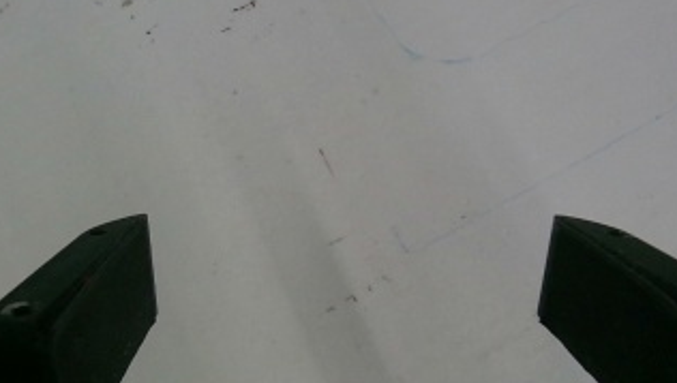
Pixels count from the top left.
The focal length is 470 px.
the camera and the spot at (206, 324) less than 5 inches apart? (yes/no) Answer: No
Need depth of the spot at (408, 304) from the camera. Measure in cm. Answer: 21.5 centimeters
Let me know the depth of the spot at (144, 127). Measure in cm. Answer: 23.0 centimeters
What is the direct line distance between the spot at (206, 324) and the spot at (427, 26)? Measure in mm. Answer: 187 millimeters
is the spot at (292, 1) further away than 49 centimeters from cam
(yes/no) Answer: No
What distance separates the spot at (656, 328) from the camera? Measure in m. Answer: 0.072 meters
